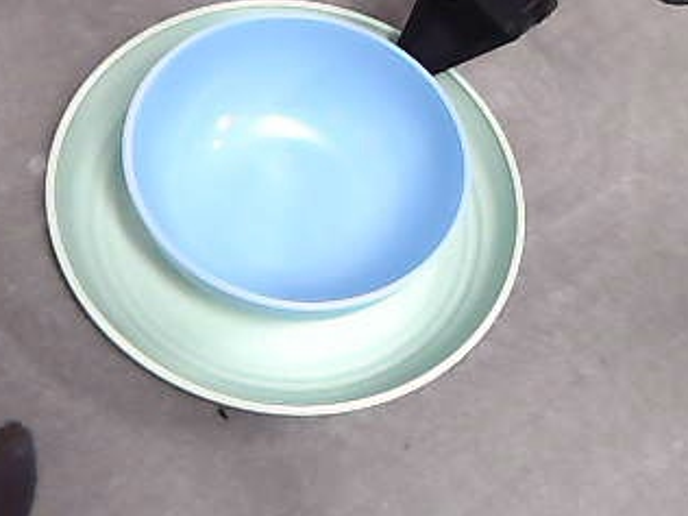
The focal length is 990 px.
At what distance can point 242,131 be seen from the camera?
44.3 cm

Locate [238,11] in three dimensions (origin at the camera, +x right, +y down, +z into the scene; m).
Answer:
(-0.052, -0.121, 0.484)

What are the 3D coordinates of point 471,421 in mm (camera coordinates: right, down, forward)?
(53, 68, 410)

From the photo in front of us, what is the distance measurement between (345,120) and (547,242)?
11.1 centimetres

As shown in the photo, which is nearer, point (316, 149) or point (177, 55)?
point (177, 55)

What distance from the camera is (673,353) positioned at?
1.448 ft

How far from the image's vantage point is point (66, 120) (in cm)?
41.9

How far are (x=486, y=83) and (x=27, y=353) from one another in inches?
10.03

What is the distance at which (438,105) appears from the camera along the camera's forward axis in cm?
43.1

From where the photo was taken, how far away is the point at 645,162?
0.492 m

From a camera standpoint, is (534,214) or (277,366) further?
(534,214)

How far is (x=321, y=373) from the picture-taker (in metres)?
0.400

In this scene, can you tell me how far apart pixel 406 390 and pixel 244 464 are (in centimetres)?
6.8

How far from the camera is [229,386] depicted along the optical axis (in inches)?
15.32

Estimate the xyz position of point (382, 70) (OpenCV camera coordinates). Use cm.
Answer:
(1.7, -8.4, 43.9)

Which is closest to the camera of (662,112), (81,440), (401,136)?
(81,440)

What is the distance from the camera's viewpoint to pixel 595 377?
429 millimetres

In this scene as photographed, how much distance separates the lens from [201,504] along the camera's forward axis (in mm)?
376

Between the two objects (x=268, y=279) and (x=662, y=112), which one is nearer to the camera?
(x=268, y=279)

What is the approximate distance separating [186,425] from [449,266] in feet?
0.419

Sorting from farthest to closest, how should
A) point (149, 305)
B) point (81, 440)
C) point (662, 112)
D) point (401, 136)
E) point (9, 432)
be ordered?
point (662, 112) > point (401, 136) > point (149, 305) > point (81, 440) > point (9, 432)

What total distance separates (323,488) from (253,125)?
0.163 meters

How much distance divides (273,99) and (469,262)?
115mm
